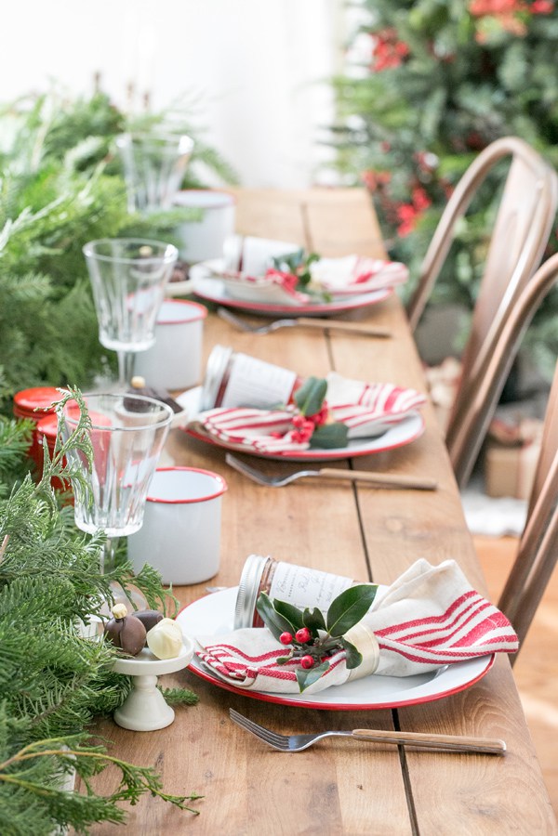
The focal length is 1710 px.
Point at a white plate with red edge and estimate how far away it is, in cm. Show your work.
Location: (336, 696)
Opposite edges: (185, 634), (467, 687)
Span in pixels = √((467 - 185)² + (687 - 634)²) = 287 px
True span ≈ 22.9 cm
Distance = focal length · true span / span in pixels = 1710 · 22.9 / 287 = 136.4 cm
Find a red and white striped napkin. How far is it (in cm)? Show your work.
Location: (386, 633)
Opposite edges: (213, 669), (500, 613)
Span in pixels = √((500 - 213)² + (669 - 613)²) = 292 px
True span ≈ 23.9 cm
Distance = focal length · true span / span in pixels = 1710 · 23.9 / 292 = 140.0 cm
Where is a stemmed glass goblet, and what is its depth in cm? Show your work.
Location: (116, 462)
Opposite edges: (101, 569), (126, 395)
Span in pixels = √((126 - 101)² + (569 - 395)²) = 176 px
True span ≈ 14.5 cm
Distance = focal length · true span / span in pixels = 1710 · 14.5 / 176 = 140.9 cm
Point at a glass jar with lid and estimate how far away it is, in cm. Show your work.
Location: (284, 587)
Opposite edges: (238, 592), (353, 581)
Span in pixels = √((353 - 238)² + (592 - 581)²) = 116 px
True span ≈ 9.6 cm
Distance = focal length · true span / span in pixels = 1710 · 9.6 / 116 = 141.5 cm
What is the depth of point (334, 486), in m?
1.778
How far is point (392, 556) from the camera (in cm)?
160.2
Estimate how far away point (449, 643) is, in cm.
139.9
